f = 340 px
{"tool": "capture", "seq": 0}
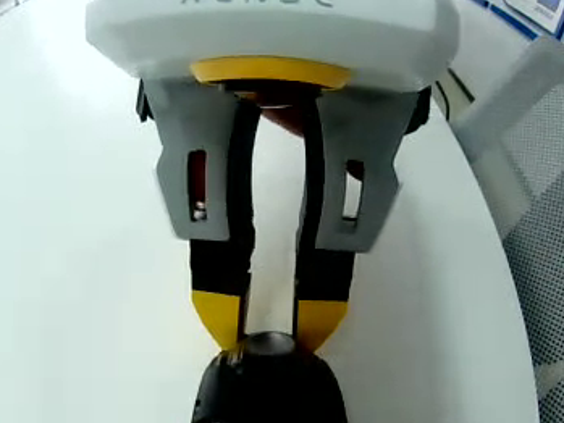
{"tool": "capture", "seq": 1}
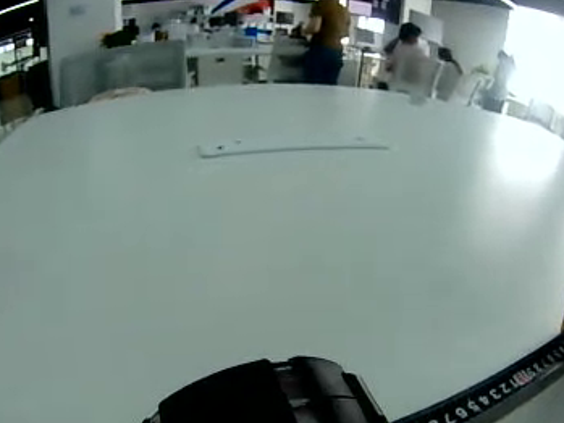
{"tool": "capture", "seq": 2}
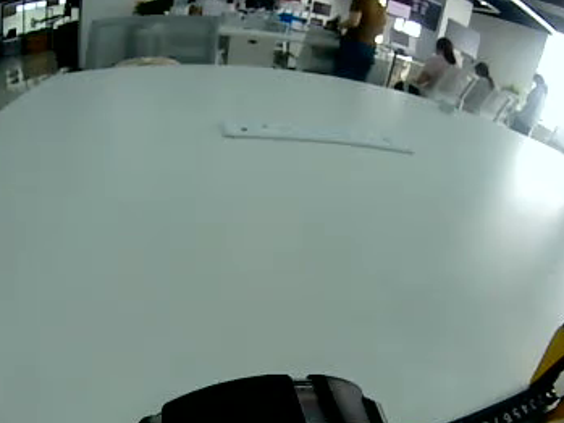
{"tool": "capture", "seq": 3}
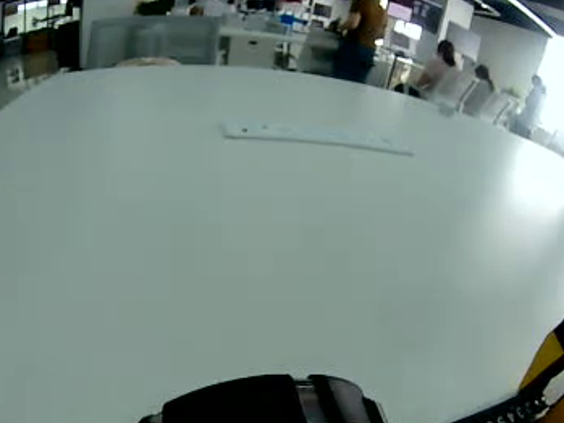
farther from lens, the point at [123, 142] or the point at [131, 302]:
The point at [123, 142].
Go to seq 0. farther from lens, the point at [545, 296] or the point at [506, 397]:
The point at [545, 296].
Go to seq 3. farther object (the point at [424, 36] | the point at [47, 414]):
The point at [424, 36].
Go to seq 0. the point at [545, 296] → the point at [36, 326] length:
36 cm.
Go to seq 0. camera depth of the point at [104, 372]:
15 cm.
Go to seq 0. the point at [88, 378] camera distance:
14 cm.
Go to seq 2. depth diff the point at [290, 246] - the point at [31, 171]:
-5 cm.
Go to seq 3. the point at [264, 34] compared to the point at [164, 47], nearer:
The point at [164, 47].
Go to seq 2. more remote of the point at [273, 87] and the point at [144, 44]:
The point at [144, 44].
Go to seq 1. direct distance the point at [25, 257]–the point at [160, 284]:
15 cm.
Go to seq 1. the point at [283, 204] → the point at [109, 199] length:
19 cm.
